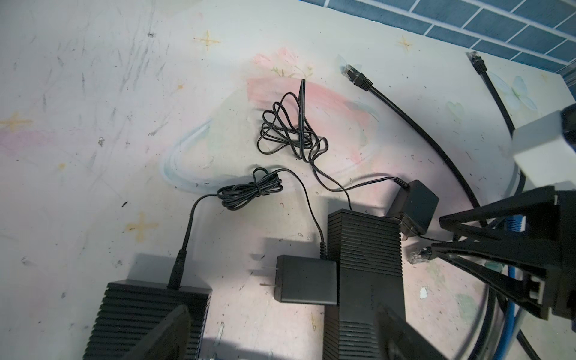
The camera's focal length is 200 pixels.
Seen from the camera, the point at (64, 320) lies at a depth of 0.145 m.
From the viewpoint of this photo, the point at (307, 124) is 0.244 m away.
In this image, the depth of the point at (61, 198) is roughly 0.166 m.
